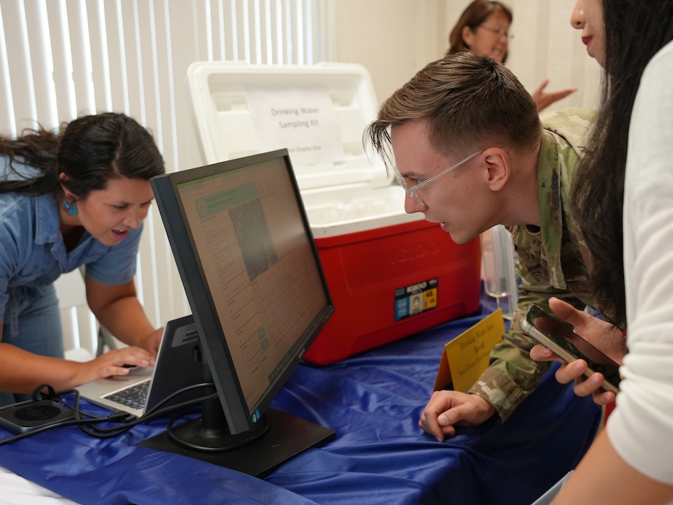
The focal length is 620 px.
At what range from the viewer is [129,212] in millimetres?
1240

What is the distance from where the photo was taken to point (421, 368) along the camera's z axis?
115cm

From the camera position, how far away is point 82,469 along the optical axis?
812 mm

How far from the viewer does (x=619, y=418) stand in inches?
17.3

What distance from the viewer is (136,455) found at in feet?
2.71

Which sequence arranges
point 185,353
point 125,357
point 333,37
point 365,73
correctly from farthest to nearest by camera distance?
point 333,37 → point 365,73 → point 125,357 → point 185,353

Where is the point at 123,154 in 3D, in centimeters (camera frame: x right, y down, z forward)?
(-40, -19, 119)

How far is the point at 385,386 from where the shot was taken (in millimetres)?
1084

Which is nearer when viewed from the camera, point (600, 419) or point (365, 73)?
point (600, 419)

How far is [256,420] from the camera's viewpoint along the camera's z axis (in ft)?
2.47

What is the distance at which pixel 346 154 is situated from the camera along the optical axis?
5.65 feet

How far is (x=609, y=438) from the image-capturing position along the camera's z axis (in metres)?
0.45

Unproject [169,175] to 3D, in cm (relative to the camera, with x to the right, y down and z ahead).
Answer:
(-18, -8, 67)

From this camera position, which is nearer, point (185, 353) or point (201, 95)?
point (185, 353)

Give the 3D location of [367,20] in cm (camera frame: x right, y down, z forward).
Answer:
(14, -103, 276)

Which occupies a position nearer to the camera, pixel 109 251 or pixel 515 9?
pixel 109 251

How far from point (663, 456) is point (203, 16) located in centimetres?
215

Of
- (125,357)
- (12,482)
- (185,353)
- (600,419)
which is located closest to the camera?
(12,482)

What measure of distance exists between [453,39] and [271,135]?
1281mm

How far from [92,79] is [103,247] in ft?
2.81

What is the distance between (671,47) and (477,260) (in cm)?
104

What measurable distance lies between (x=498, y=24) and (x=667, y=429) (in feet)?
7.65

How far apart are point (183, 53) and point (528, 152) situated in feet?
5.20
